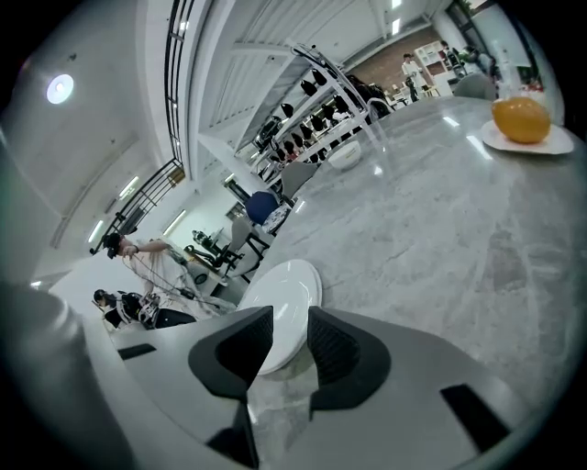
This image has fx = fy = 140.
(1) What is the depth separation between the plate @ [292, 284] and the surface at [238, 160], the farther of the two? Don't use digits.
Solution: Two hundred one centimetres
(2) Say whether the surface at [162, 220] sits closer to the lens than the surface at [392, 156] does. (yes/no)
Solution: No
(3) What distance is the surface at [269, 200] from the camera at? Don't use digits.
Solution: One hundred seventy-eight centimetres
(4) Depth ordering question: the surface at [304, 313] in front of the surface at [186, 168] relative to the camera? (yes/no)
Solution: Yes
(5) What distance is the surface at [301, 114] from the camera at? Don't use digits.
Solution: One hundred sixteen centimetres
